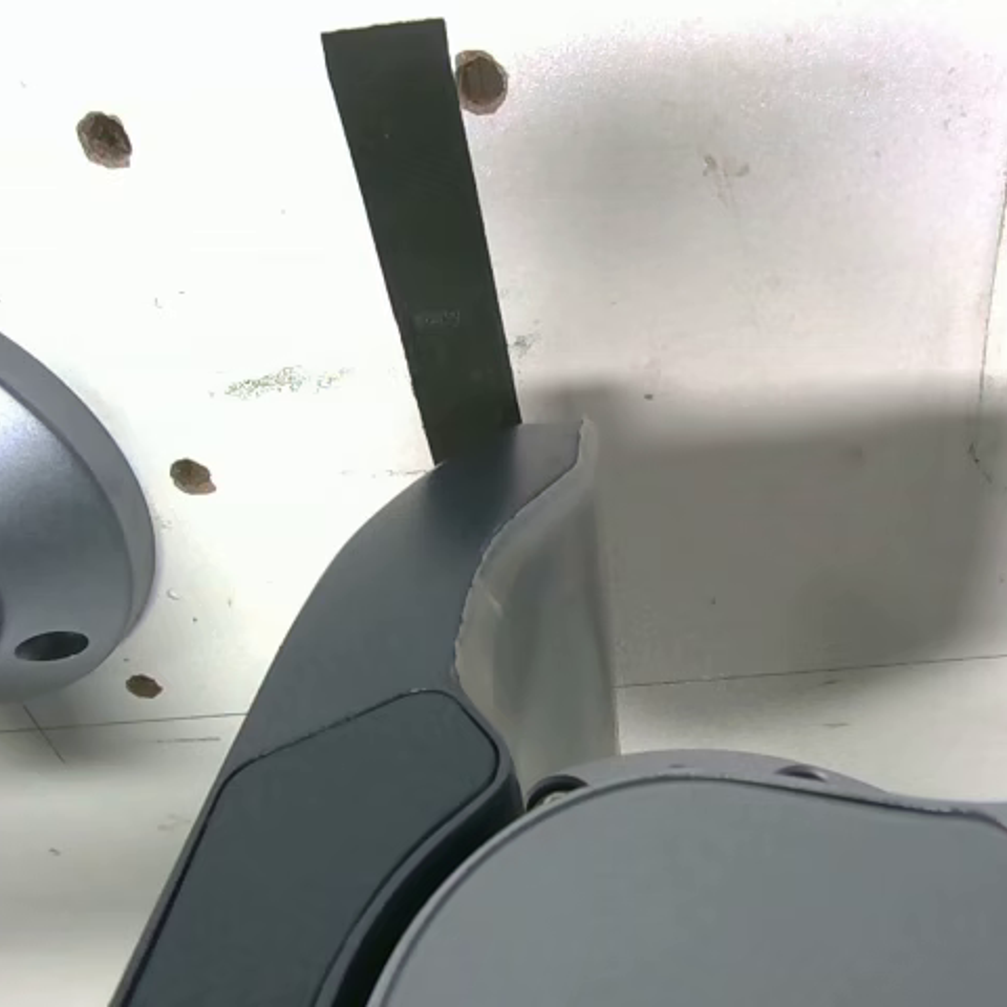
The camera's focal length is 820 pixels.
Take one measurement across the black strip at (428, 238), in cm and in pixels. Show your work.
True span ≈ 1.9 cm
Endpoints: (377, 248), (482, 228)
Apparent span = √((482 − 377)² + (248 − 228)²) = 107 px
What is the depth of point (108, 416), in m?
0.165
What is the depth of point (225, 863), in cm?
6.3
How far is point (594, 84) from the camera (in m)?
0.132
